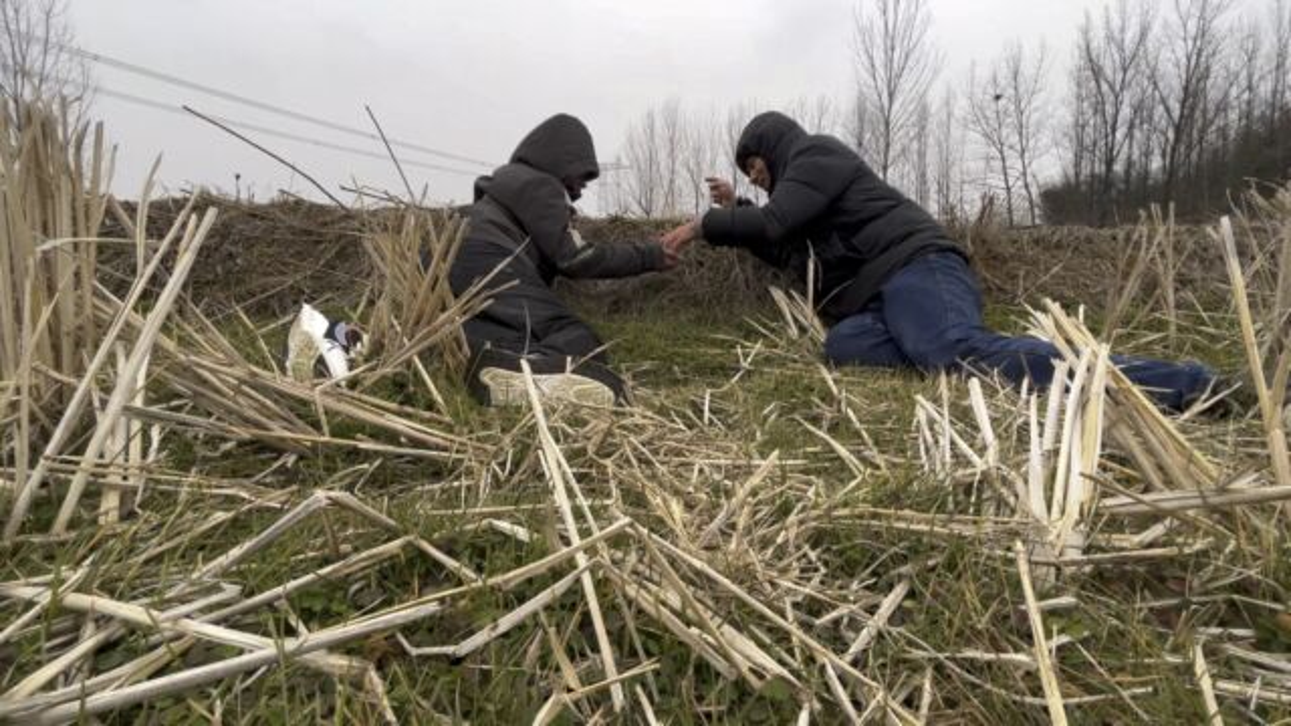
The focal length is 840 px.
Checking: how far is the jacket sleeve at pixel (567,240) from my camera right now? As far as I can tell, the jacket sleeve at pixel (567,240) is 2.14 m from the camera.
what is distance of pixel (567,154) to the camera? The depth at pixel (567,154) is 2.26 m.
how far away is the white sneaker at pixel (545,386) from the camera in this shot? The estimated depth of the white sneaker at pixel (545,386) from the camera is 1.54 m.
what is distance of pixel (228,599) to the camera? As far as I can tell, pixel (228,599) is 0.96 m from the camera.
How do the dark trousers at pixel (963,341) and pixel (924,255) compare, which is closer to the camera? Looking at the dark trousers at pixel (963,341) and pixel (924,255), what sits nearer the lens is the dark trousers at pixel (963,341).
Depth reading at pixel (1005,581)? Pixel (1005,581) is at a depth of 1.01 m.
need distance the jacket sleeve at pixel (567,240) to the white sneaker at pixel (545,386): The jacket sleeve at pixel (567,240) and the white sneaker at pixel (545,386) are 0.70 m apart.
